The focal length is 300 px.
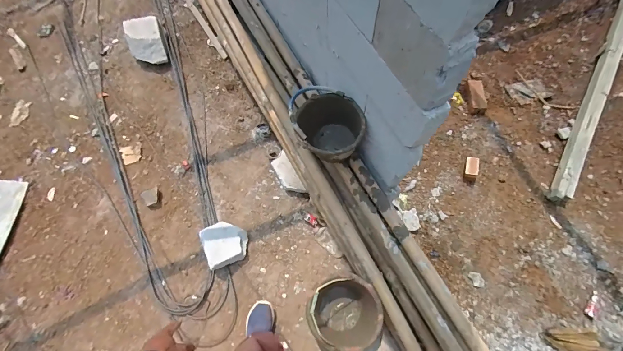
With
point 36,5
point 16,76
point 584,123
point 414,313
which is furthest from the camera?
point 36,5

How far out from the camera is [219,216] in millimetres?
1467

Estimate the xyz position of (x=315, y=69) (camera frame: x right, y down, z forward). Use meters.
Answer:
(0.021, -0.509, 1.429)

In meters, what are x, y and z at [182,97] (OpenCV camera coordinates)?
(-0.754, -0.454, 1.732)

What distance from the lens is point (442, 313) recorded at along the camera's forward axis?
1.039 m

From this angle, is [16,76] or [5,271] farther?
[16,76]

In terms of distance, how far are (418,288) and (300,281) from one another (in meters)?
0.519

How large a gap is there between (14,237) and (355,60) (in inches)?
70.25

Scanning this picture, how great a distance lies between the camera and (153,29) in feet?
5.803

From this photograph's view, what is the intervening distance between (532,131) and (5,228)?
2710 mm

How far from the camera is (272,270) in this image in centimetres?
138.6

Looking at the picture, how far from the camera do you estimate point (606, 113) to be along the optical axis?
60.13 inches

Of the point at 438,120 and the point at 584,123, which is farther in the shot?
the point at 584,123

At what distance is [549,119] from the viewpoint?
5.221 feet

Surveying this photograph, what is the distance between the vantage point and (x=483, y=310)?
1314 millimetres

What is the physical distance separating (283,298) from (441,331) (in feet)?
2.134

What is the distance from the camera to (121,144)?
5.379ft

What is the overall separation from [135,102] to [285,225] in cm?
116.3

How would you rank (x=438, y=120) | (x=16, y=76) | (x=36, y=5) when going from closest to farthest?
(x=438, y=120)
(x=16, y=76)
(x=36, y=5)

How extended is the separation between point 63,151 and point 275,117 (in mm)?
1177

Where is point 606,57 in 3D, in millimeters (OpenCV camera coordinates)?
(1588, -633, 1593)

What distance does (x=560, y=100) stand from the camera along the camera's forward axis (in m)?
1.611

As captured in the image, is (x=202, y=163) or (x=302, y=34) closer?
(x=302, y=34)
